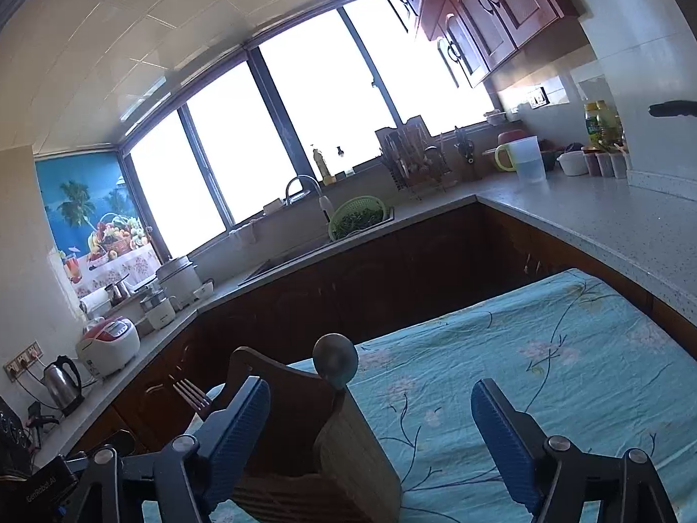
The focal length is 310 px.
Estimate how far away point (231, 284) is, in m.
1.602
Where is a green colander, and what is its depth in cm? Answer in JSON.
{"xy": [357, 206], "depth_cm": 151.2}
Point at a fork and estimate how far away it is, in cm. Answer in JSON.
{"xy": [193, 396], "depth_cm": 25.0}
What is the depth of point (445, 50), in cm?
122.2
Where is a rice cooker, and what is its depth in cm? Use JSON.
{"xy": [106, 348], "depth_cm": 91.5}
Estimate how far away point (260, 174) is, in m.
1.864
